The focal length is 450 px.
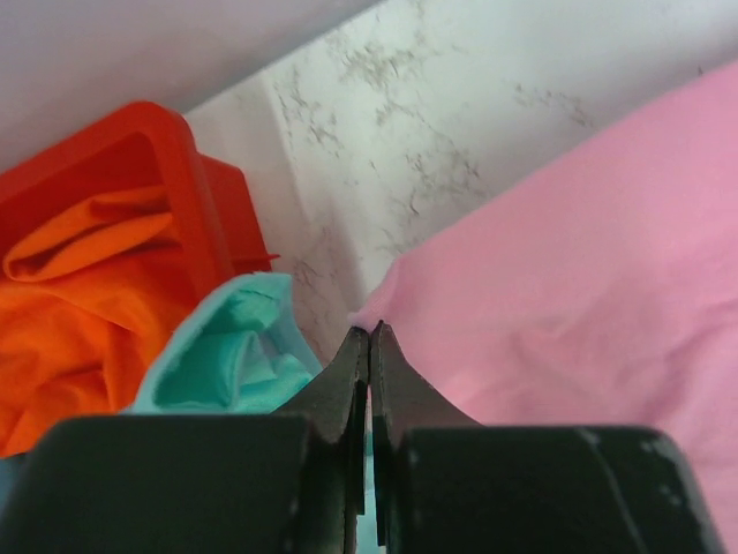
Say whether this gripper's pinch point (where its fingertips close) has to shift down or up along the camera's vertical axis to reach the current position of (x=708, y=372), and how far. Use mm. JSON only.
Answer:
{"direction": "down", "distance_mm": 23}

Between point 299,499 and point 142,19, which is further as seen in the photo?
point 142,19

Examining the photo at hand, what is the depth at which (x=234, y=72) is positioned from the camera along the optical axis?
0.847 feet

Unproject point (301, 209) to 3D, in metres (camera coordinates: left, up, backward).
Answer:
(0.042, 0.039, -0.257)

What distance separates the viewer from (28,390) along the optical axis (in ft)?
0.862

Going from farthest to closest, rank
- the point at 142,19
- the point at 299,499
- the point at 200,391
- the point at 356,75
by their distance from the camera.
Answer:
the point at 356,75, the point at 142,19, the point at 200,391, the point at 299,499

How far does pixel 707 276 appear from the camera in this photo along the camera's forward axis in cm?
20.2

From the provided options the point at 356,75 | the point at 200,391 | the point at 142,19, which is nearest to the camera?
the point at 200,391

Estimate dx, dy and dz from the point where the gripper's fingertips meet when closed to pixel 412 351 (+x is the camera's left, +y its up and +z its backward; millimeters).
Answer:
(-18, -14, -54)

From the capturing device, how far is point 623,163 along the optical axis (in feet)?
0.682

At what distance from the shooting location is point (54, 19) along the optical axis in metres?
0.183

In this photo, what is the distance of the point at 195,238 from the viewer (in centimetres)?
18.8

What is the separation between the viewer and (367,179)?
0.245 m

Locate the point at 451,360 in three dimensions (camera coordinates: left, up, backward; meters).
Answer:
(-0.036, -0.039, -0.213)

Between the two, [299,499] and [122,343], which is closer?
[299,499]

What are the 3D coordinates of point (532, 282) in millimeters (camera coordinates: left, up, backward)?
(-73, -2, -210)

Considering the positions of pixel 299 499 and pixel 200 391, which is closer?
pixel 299 499

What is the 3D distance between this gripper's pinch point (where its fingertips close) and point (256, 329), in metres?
0.046

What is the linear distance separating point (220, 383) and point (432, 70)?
181 millimetres

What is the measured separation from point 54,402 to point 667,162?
0.346 meters

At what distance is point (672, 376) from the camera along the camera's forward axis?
20.5cm

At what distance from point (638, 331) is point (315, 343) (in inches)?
6.54

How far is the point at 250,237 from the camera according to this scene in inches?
9.66

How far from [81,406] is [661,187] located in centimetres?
32.4

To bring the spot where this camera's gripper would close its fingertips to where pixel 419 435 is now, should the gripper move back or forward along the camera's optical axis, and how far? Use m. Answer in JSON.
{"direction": "back", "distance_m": 0.115}

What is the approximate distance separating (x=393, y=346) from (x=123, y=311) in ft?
0.592

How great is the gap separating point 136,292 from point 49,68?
11.2cm
